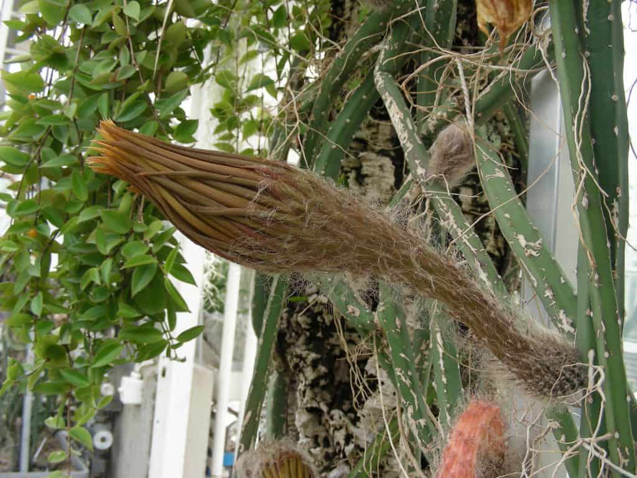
longest side of the hairy flower tube located at (x=321, y=240)	10.0 inches
depth order the hairy flower tube located at (x=321, y=240) vs the green oval leaf located at (x=140, y=334) - farther	the green oval leaf
3D dist the green oval leaf located at (x=140, y=334) to the hairy flower tube located at (x=321, y=240)	8.8 inches
